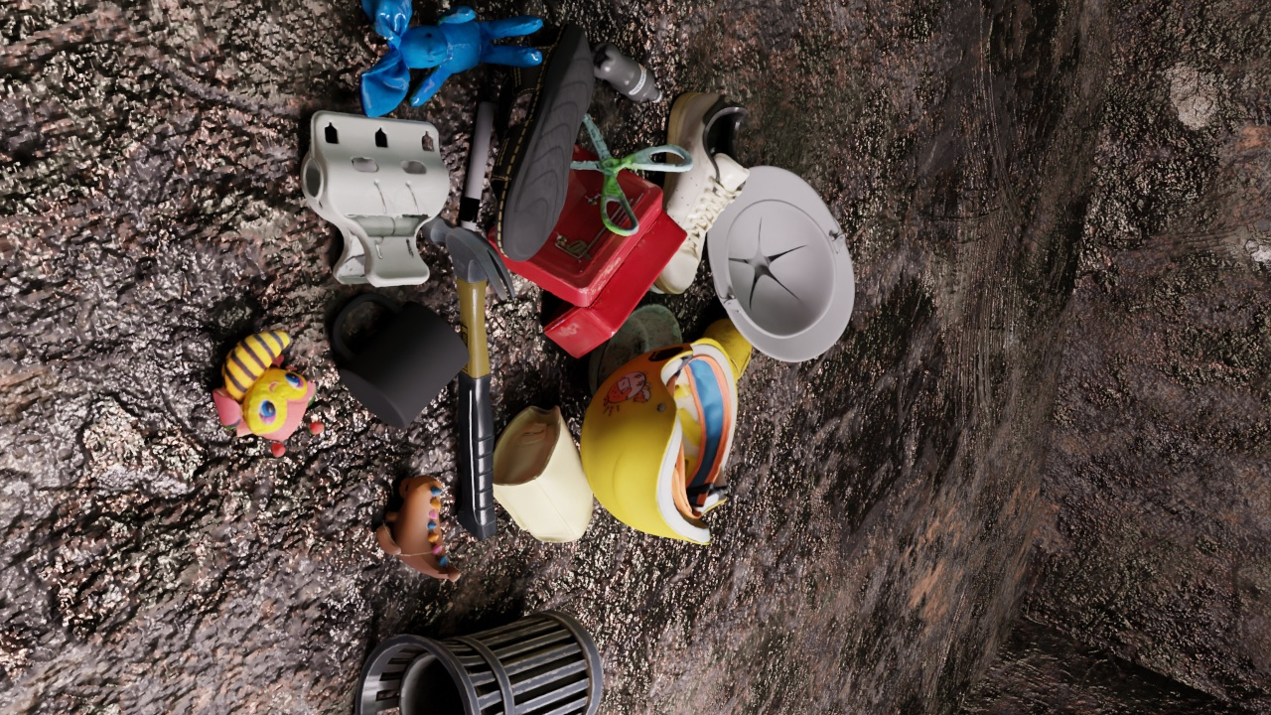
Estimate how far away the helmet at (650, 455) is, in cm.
102.7
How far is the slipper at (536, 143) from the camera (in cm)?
85.0
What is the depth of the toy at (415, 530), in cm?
88.0
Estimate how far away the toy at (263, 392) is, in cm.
74.0
